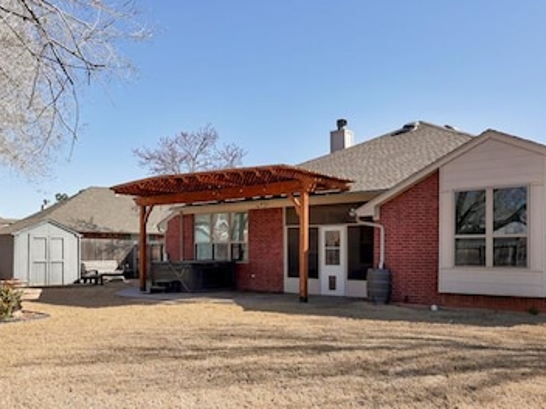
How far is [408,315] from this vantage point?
1071 centimetres

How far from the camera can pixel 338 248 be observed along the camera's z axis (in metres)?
14.8

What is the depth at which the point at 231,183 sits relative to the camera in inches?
559

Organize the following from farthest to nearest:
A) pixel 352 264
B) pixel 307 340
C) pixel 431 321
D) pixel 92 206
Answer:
pixel 92 206 → pixel 352 264 → pixel 431 321 → pixel 307 340

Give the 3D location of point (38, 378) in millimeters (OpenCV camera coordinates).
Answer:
(-2469, 1831, 5353)

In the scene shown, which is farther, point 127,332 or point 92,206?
point 92,206

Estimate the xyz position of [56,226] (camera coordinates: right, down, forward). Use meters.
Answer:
(-8.87, 0.93, 21.49)

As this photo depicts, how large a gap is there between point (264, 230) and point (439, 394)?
11668 mm

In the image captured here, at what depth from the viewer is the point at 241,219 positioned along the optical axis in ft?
56.3

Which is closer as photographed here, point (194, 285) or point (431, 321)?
point (431, 321)

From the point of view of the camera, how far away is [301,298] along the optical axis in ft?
42.9

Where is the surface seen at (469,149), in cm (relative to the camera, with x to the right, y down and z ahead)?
(402, -110, 1167)

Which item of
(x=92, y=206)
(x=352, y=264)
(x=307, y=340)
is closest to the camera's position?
(x=307, y=340)

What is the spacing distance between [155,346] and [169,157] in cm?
3468

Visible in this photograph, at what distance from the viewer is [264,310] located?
1148 cm

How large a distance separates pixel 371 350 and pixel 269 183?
7.23m

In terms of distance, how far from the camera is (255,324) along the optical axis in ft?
30.8

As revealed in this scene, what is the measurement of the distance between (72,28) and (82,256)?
21280mm

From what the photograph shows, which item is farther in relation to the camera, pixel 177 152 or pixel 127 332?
pixel 177 152

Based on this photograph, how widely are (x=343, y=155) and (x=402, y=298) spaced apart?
22.2 feet

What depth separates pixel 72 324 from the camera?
937cm

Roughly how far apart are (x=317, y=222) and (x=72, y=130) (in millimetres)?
9671

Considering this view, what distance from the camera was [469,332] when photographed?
864 centimetres
